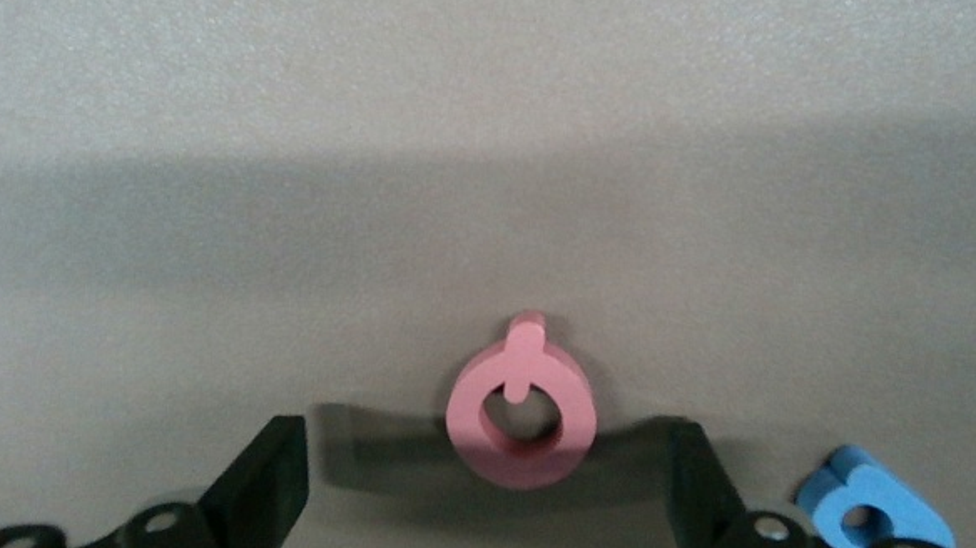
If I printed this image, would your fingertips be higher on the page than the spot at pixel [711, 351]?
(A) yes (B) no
(B) no

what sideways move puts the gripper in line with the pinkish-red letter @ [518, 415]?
0.8cm to the right

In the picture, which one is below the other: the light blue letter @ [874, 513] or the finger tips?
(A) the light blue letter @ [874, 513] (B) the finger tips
(A) the light blue letter @ [874, 513]

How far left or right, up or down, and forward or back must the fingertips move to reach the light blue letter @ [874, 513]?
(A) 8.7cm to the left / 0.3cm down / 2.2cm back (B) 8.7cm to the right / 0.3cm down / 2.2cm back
(B) 8.7cm to the right / 0.3cm down / 2.2cm back

